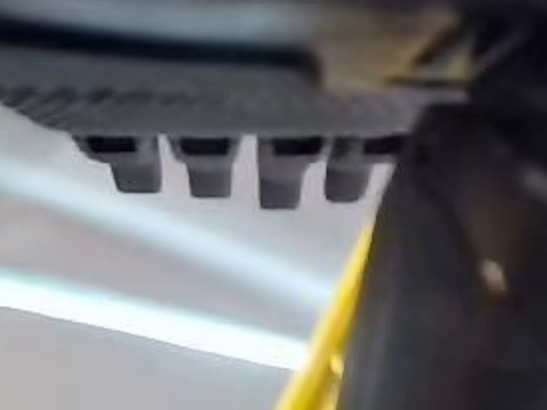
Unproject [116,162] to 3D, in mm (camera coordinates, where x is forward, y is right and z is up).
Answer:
(112, -30, 8)

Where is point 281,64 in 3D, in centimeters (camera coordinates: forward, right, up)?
(6.1, 0.1, 1.4)

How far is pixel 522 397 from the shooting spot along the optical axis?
0.048m

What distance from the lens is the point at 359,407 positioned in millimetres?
63

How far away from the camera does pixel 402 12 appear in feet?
0.181

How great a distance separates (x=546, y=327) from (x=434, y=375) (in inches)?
0.44

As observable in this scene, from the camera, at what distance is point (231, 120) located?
7.9 cm

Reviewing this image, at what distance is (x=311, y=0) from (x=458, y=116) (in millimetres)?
17

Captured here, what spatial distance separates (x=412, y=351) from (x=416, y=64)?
0.028m

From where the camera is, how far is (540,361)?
47 mm

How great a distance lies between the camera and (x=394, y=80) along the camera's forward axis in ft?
0.207

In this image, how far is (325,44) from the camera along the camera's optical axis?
0.059m

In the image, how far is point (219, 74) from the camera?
0.064 meters

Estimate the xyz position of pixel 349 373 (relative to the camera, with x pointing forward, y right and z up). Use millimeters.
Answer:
(67, 9, -19)

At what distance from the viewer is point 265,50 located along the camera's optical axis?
5.9cm
